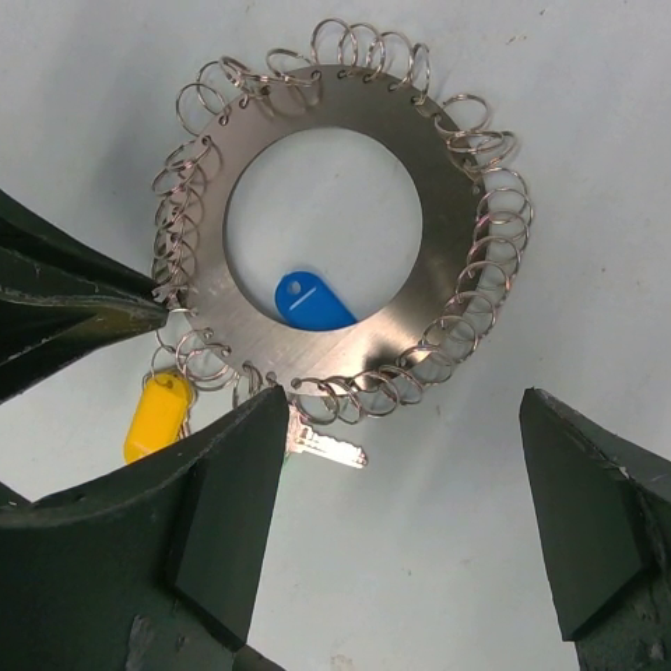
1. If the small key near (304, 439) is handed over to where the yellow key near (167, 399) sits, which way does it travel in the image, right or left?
Left
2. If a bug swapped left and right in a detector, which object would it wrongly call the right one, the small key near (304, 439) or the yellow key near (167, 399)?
The yellow key
